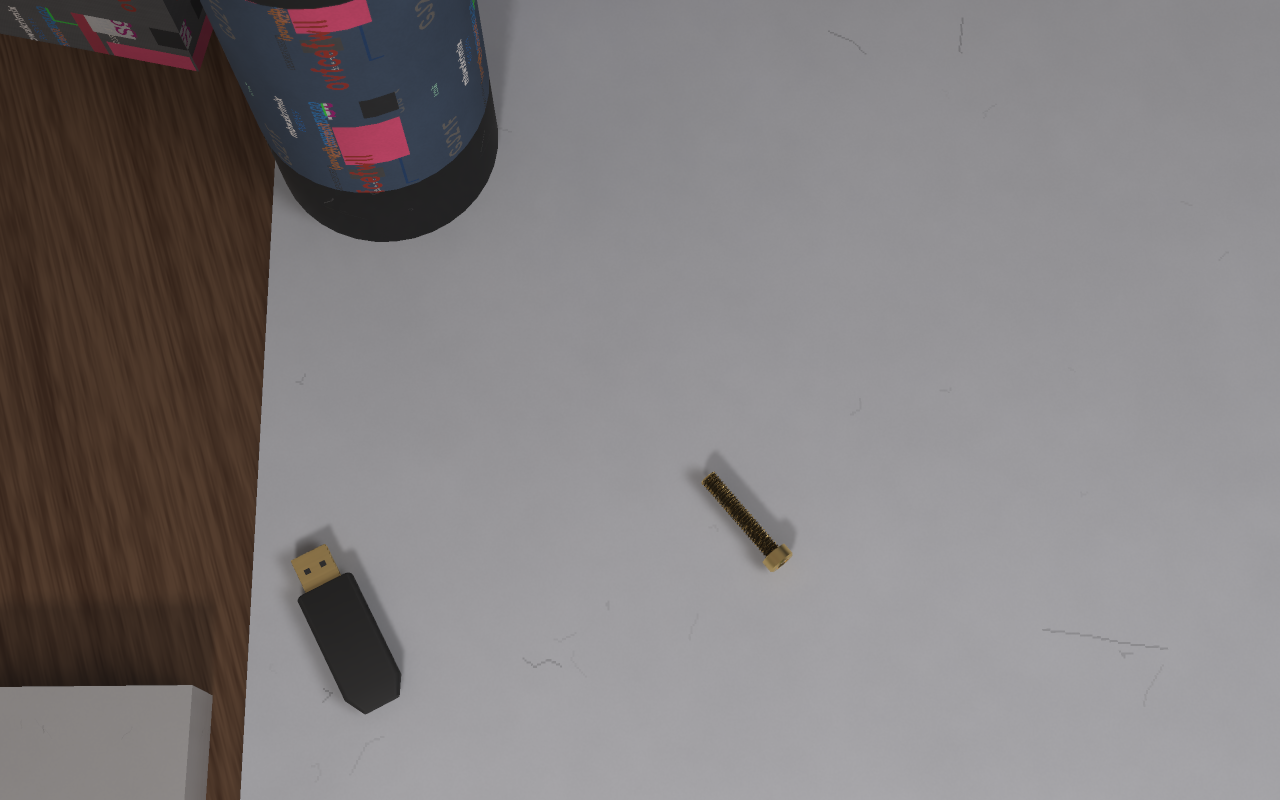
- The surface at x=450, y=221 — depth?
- 555 mm.
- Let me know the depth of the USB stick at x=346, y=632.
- 506 mm.
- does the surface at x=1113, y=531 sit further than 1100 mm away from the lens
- No.
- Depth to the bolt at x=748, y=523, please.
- 518 mm.
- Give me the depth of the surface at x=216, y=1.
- 422 mm.
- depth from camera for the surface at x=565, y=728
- 505 mm.
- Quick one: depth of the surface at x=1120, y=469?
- 532 mm.
